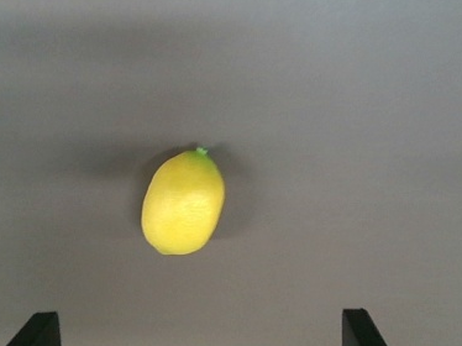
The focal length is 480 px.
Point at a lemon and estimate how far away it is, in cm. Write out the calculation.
Position in the image: (185, 195)
Edge pixels: (166, 253), (201, 149)
Apparent size = sqrt((201 - 166)**2 + (253 - 149)**2) = 110 px
True size ~ 8.7 cm
Distance = focal length * true size / apparent size = 480 * 8.7 / 110 = 38.0 cm
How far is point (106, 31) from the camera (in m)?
0.37
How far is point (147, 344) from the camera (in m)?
0.47
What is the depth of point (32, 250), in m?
0.44
